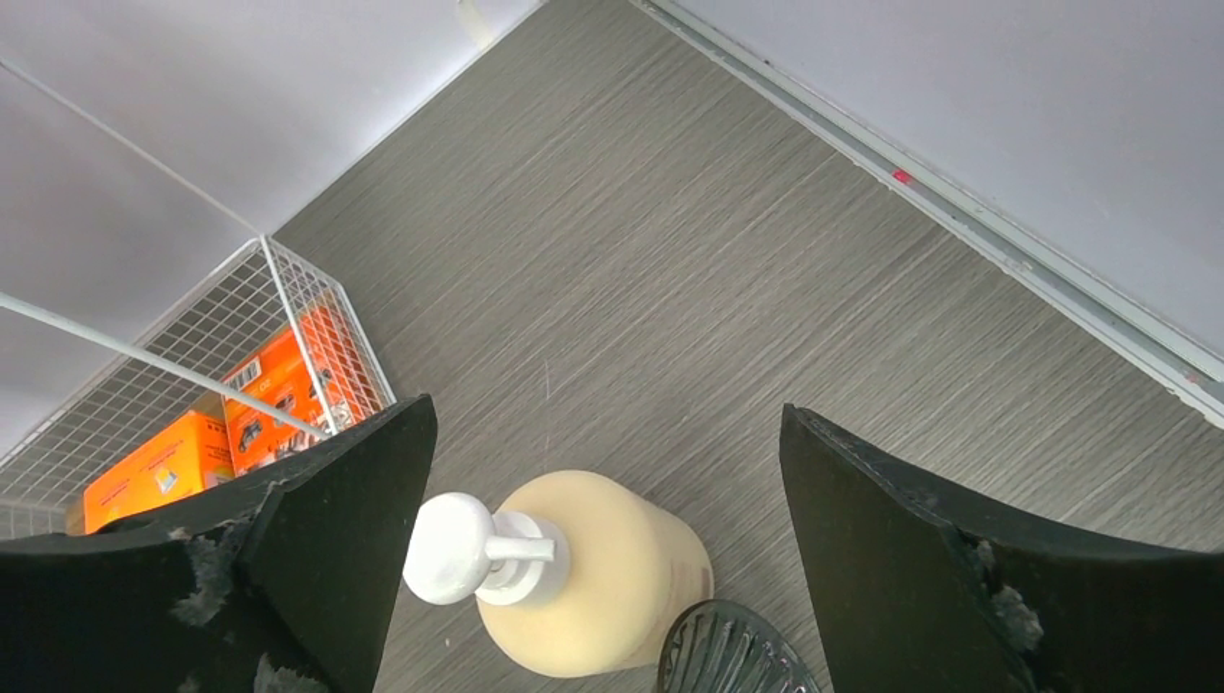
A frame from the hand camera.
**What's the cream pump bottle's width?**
Roughly 2.8 inches

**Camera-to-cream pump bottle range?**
Roughly 8.6 inches

